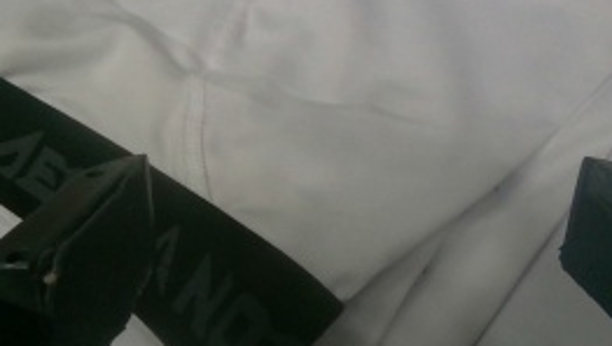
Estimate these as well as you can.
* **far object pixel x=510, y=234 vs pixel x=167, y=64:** pixel x=167, y=64
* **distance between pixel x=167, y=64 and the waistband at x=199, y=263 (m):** 0.081
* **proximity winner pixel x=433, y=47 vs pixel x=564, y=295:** pixel x=564, y=295
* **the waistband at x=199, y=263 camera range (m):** 0.130
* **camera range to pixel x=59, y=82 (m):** 0.178
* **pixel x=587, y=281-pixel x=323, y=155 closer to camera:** pixel x=587, y=281
